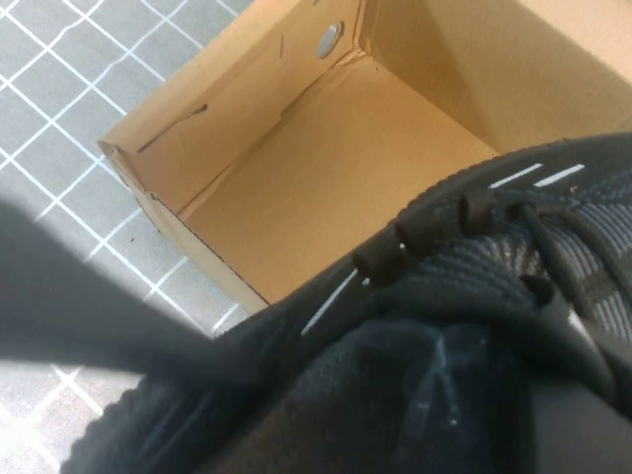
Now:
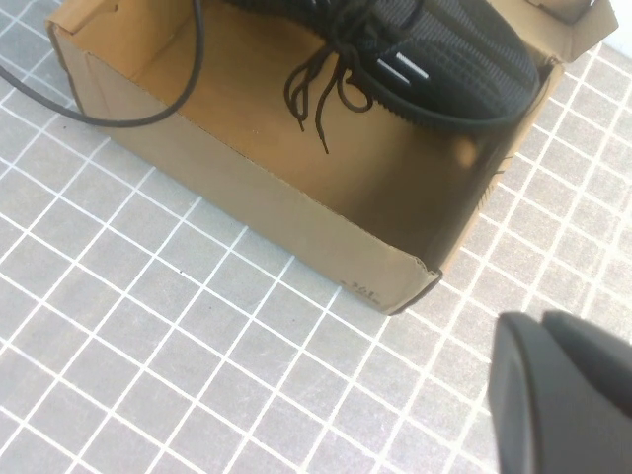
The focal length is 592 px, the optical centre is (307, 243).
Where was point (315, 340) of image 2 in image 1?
out of view
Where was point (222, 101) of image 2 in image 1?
[334, 215]
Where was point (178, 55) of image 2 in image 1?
[284, 147]
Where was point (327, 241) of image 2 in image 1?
out of view
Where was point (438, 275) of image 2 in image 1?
out of view
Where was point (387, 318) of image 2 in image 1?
out of view
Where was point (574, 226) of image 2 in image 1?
out of view
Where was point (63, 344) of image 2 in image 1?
out of view
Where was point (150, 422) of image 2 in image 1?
out of view
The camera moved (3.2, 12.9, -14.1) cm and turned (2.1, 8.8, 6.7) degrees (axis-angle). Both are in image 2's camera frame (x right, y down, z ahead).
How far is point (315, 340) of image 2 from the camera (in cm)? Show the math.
Same point in image 1: out of view, so can't triangulate
Depth by eye ≈ 49.0 cm
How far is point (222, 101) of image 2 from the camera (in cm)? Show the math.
Same point in image 1: (334, 215)
Lens distortion: small
Without the rotation = (334, 215) rotated by (-2.1, -8.8, -6.7) degrees = (241, 239)
Parallax in y = 239 - 101 = 138 px
Pixels from centre = 239 - 243 = -4 px
Depth = (focal length · move down - pixels from centre · move ahead) / parallax = (592 · 12.9 - (-4) · (-14.1)) / 138 = (7636.8 - 56.4) / 138 = 7580.4 / 138 = 54.9 cm
